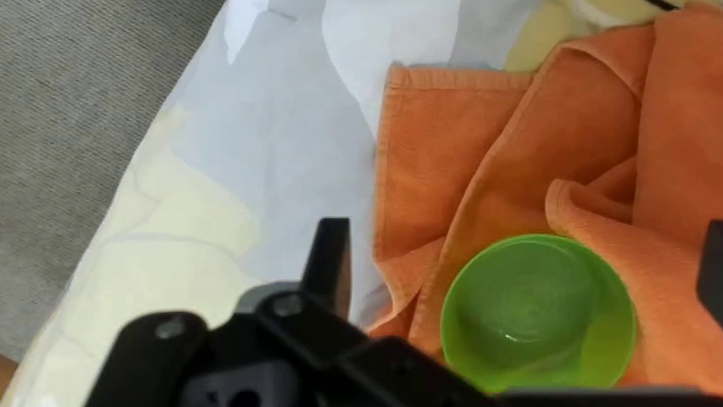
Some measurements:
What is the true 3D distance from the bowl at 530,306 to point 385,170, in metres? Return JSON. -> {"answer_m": 0.136}
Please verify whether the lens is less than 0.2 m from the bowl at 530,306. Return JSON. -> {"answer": false}
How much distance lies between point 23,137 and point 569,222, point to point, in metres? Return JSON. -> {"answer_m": 1.005}
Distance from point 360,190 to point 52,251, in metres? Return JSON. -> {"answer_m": 0.899}
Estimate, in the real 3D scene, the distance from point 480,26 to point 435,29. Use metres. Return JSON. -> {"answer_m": 0.030}
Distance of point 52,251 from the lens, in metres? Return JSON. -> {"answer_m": 1.154}
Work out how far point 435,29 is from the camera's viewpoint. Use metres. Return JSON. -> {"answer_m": 0.413}
